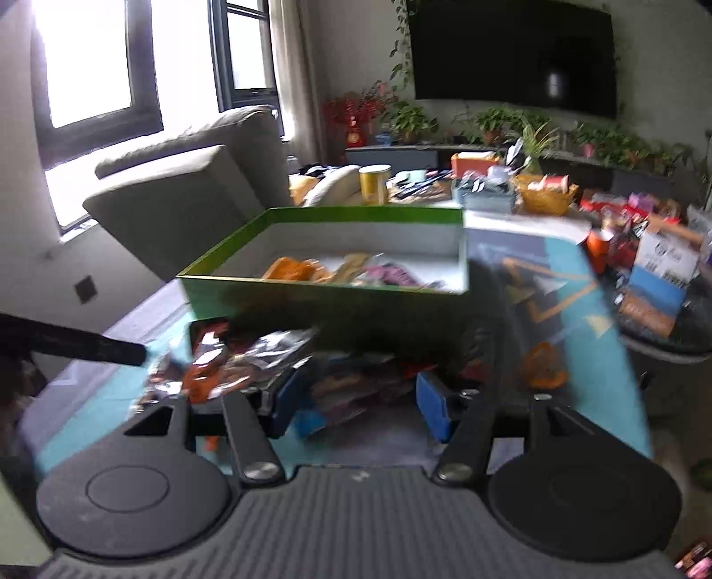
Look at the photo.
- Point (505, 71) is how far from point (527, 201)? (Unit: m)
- Estimated: 1.75 metres.
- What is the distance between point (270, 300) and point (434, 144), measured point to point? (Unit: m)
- Just about 2.26 metres.
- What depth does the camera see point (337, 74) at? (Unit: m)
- About 2.19 metres.
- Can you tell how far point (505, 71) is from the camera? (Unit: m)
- Close to 1.81 metres.
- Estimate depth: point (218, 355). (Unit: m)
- It's roughly 0.23 metres from the lens.
